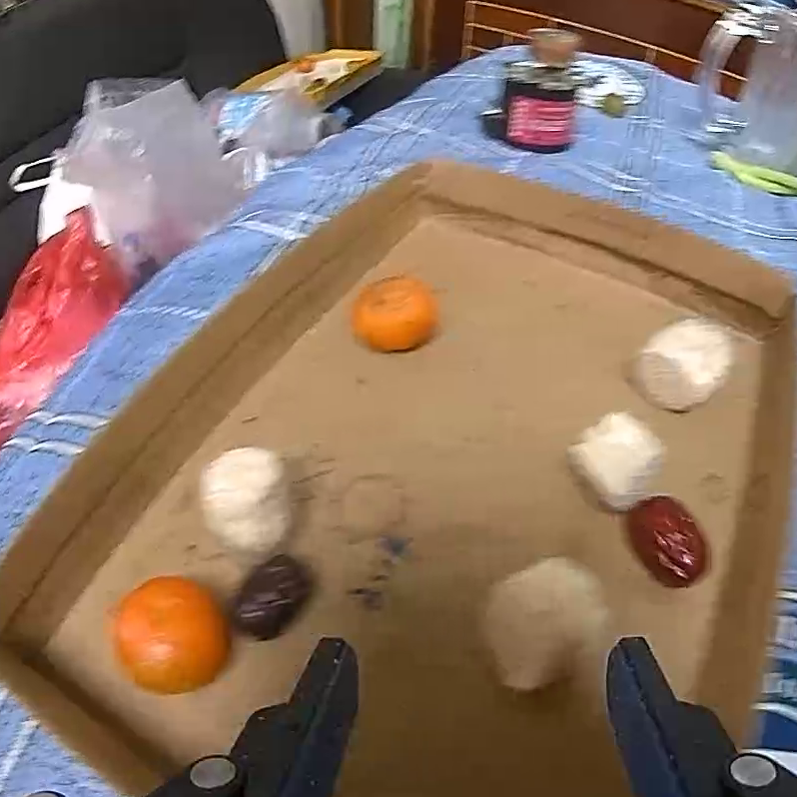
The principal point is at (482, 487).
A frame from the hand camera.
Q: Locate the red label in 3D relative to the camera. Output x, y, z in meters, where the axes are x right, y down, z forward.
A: 0.038, -0.255, 0.369
